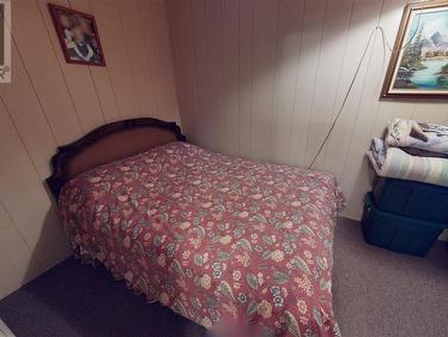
Operator: For this image, determine the depth of the bed. Answer in m.
Robot: About 1.32 meters.
Operator: Pick the farther one: the blue storage bin located at 416,198 or the wooden headboard.
Robot: The wooden headboard.
Operator: distance camera the folded blanket located at 434,170
Answer in m.
Robot: About 1.47 meters.
